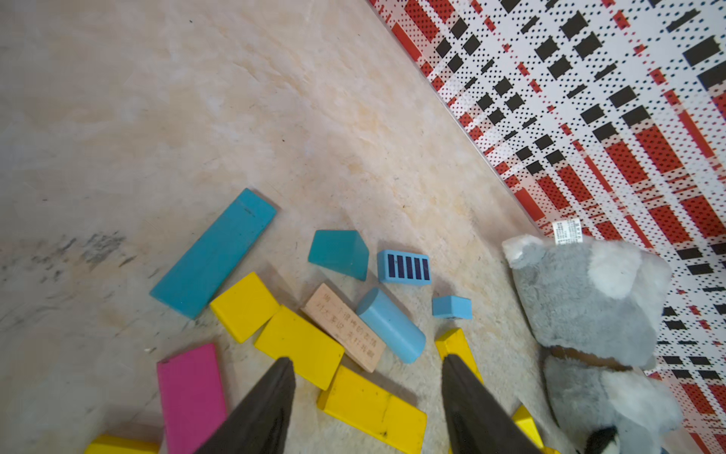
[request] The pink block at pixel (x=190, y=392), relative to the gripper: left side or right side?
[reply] Left
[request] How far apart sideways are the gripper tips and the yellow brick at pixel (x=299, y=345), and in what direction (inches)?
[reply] Left by 1.9in
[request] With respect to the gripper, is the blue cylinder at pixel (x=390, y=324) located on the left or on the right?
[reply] Right
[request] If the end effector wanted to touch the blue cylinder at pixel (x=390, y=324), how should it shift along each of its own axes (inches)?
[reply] Right by 0.8in / down by 3.0in / forward by 3.6in
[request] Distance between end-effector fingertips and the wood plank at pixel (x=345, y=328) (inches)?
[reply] About 4.4in
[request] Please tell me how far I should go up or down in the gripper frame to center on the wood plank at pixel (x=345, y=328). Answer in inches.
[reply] Down by 2.9in
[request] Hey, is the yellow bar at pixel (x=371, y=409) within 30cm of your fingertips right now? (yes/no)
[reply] Yes
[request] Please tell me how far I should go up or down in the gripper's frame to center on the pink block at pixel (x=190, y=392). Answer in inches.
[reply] Down by 2.2in
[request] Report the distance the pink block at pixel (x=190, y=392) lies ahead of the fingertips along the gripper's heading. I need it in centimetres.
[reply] About 2.5cm
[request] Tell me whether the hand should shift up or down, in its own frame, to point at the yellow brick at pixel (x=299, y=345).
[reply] Down
